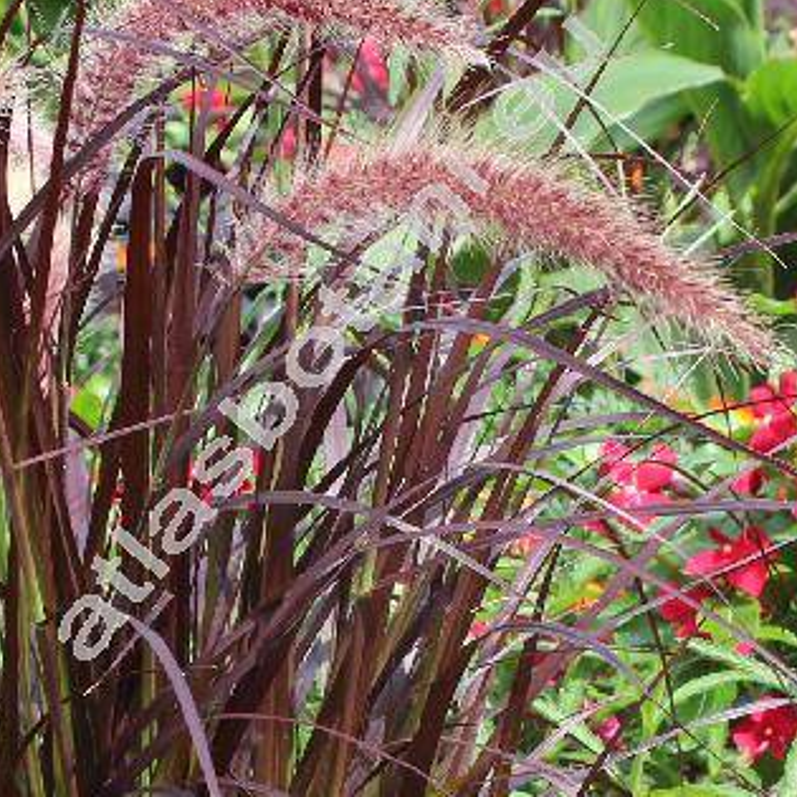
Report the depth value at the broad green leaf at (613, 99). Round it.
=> 2.3 m
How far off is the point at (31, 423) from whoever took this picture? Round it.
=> 1.3 m
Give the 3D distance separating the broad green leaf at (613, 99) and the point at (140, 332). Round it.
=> 1.0 m
